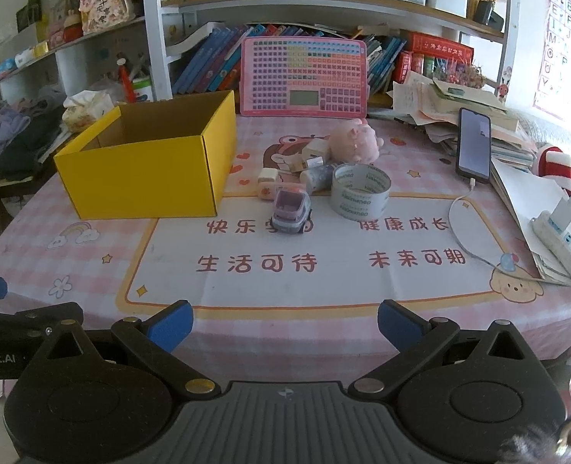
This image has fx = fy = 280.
In the depth comparison of the pink keyboard toy @ 303,78 and the phone @ 474,145, the closer one is the phone.
In the comparison between the open yellow cardboard box @ 147,170 and the small bottle @ 319,178, the closer to the camera is the open yellow cardboard box.
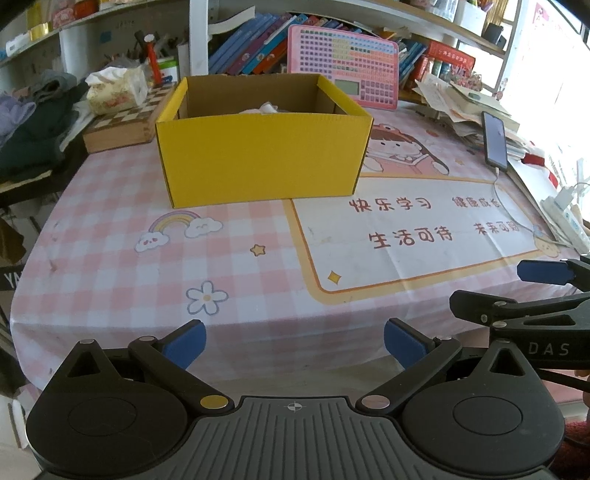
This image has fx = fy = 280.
In the depth comparison of the chessboard box @ 122,118 and the phone @ 496,139, the closer one is the chessboard box.
In the comparison between the pink checked tablecloth @ 111,266 and point 215,31, the closer to the camera is the pink checked tablecloth @ 111,266.
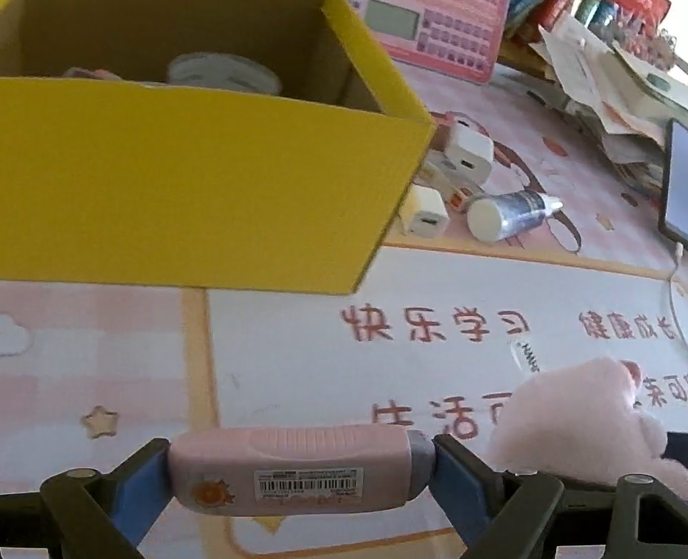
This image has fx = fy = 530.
In the depth comparison of the pink tube @ 295,470 and the open yellow box @ 161,181, the closer one is the pink tube.
In the comparison between point 510,286 and point 552,140, the closer to the camera is point 510,286.
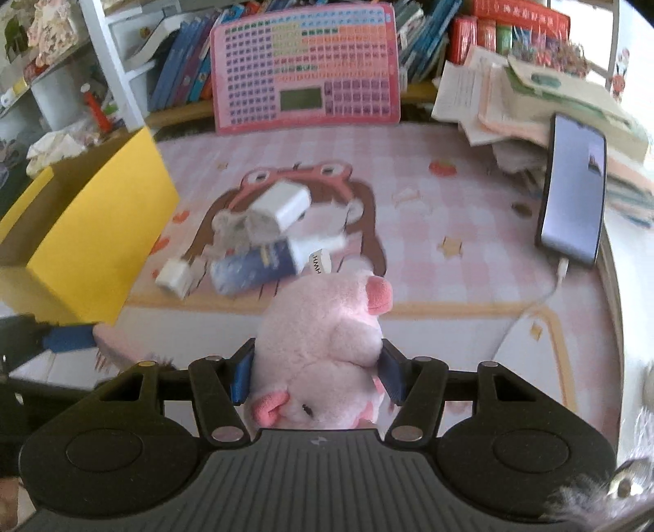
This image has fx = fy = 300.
In the depth comparison of point 375,224 and the pink plush pig @ 323,348, the closer one is the pink plush pig @ 323,348.
In the comparison between point 240,368 and point 96,419, the closer to the camera is point 96,419.
